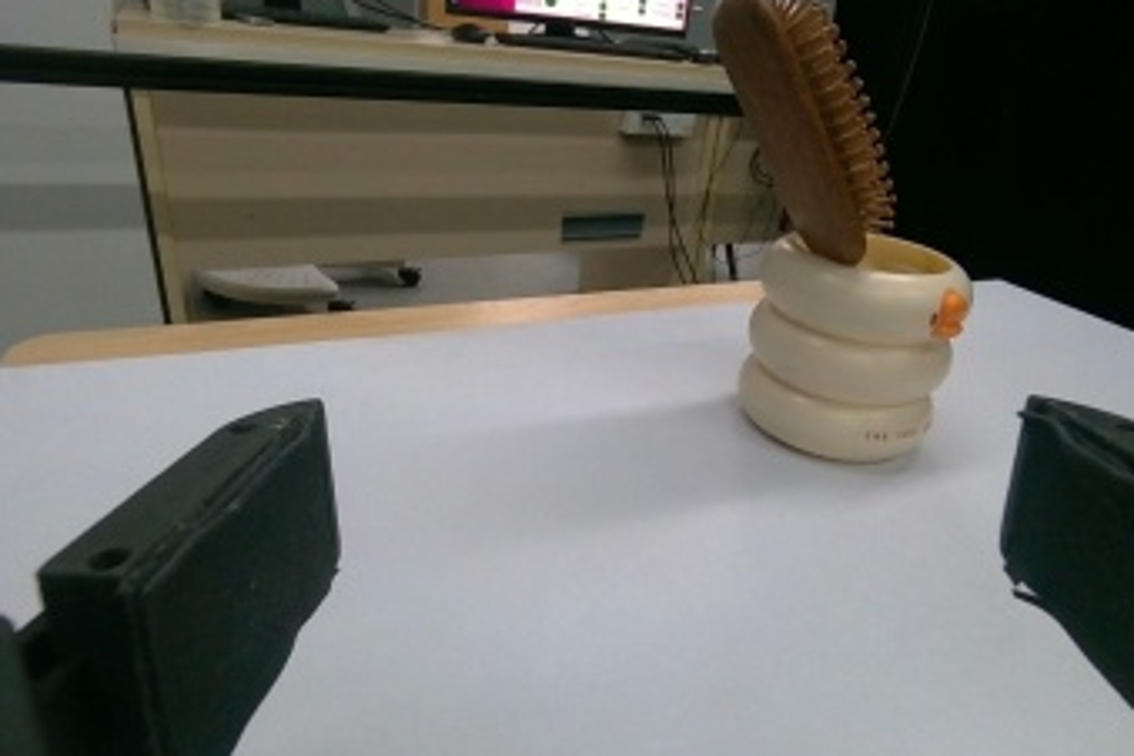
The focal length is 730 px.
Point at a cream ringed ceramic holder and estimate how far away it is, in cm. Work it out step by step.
Pixel: (858, 326)
Edge pixels: (750, 324), (947, 365)
Span in the image = √((947 − 750)² + (365 − 324)²) = 201 px
True span ≈ 9.6 cm
Distance = focal length × true span ÷ span in the image = 730 × 9.6 ÷ 201 = 34.9 cm
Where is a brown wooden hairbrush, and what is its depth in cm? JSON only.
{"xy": [797, 88], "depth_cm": 28.9}
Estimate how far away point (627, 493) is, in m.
0.329
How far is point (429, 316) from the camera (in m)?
0.541
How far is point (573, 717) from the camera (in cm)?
21.9
